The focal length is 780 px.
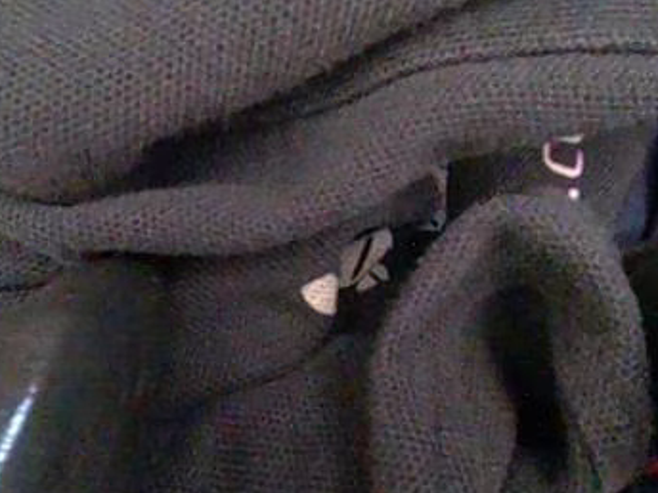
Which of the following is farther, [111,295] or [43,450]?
[111,295]

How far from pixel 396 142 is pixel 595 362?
30mm

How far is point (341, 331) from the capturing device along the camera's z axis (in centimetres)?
9.2

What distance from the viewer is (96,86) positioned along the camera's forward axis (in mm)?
76

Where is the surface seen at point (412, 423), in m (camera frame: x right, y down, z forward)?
(0.008, 0.017, 0.076)

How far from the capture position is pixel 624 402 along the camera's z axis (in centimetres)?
7.8

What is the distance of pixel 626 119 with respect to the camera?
8.0cm

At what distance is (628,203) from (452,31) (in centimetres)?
4.8

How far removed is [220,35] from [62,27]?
16mm

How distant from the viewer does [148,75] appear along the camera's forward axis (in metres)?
0.076

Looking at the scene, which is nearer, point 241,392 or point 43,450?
point 43,450

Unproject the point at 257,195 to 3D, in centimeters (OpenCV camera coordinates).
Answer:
(-0.8, -0.5, 8.4)

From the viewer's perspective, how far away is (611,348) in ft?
0.251

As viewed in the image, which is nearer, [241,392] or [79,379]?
[79,379]

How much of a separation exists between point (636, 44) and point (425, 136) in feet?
0.072

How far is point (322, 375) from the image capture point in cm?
8.9

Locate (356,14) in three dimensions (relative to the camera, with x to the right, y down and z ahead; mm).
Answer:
(2, -22, 74)

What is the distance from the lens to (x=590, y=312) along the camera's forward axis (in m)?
0.076

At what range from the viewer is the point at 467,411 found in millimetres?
79
